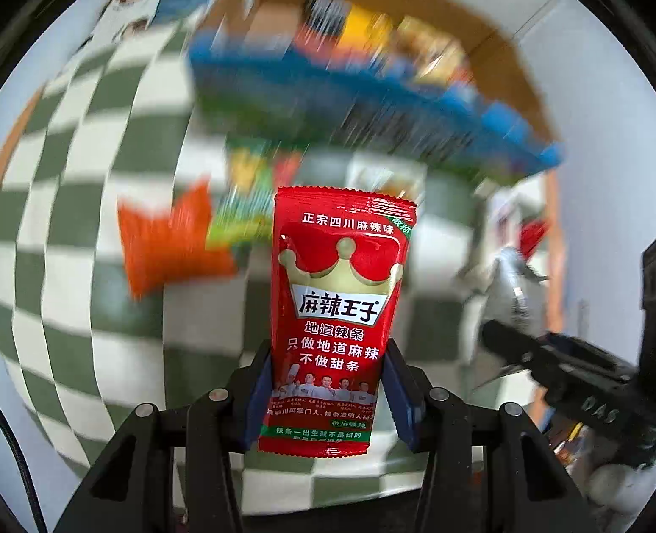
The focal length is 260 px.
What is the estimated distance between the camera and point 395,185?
0.784ft

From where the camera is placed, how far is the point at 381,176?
23.6 cm

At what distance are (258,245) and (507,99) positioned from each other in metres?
0.330

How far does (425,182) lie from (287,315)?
21.5 cm

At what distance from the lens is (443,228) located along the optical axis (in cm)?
25.0

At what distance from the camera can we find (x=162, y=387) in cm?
18.5

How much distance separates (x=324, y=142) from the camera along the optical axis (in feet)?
0.710

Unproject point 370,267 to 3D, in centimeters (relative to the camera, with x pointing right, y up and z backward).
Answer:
(1.7, 0.0, -10.3)

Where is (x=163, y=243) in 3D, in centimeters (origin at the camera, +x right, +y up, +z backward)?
(-13.5, 2.0, -18.2)

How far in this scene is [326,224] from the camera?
0.101 m

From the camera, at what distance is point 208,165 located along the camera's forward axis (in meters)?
0.198

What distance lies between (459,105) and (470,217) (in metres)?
0.150

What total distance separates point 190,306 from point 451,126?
0.853 ft

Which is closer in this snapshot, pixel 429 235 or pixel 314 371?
pixel 314 371

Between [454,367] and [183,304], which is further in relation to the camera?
[454,367]

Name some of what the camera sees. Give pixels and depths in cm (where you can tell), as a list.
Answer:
- green-and-white checkered cloth (70,209)
- red spicy-strip snack packet (340,301): 10.4 cm
- orange packet (168,248): 18.4 cm
- blue storage box (367,99): 15.1 cm
- green-yellow packet (244,209): 20.7 cm

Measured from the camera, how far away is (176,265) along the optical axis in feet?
0.624
